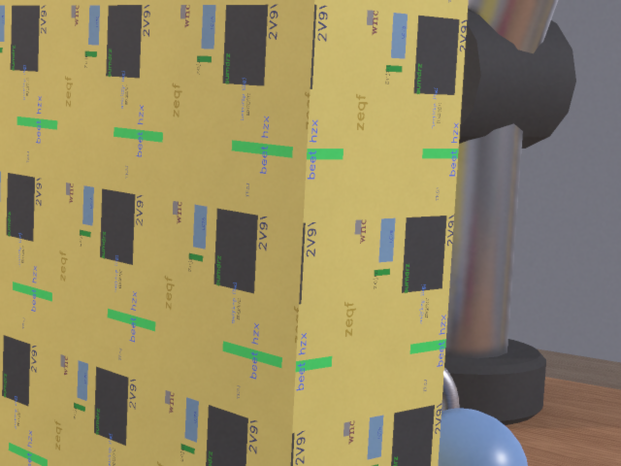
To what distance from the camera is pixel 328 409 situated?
33.1cm

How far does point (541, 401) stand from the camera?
77.7cm

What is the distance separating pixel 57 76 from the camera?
39.2 centimetres

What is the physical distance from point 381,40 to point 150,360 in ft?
0.358

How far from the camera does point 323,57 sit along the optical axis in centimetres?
31.5

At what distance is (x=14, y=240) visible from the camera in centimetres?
41.4

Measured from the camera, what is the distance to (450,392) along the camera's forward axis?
0.598 m

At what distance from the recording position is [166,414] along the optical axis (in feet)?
1.182

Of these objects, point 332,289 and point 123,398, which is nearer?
point 332,289

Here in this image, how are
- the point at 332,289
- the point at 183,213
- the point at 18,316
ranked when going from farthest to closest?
1. the point at 18,316
2. the point at 183,213
3. the point at 332,289

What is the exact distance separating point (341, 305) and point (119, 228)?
3.02 inches

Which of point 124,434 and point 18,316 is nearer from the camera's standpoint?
point 124,434

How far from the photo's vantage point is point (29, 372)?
410 millimetres

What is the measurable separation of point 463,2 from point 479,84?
37.1 centimetres

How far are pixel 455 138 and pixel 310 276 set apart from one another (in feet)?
0.199

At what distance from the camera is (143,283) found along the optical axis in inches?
14.39

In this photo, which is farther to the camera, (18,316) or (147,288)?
(18,316)

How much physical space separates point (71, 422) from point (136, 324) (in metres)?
0.046

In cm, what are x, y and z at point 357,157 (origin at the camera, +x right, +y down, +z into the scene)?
(1.2, -1.9, 32.7)

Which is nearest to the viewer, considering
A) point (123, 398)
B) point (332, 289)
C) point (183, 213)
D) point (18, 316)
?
point (332, 289)

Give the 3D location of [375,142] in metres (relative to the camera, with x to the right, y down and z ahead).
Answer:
(0.016, -0.023, 0.331)

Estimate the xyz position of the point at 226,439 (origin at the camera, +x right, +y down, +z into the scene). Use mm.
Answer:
(-22, 53, 342)

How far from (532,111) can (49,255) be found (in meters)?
0.418
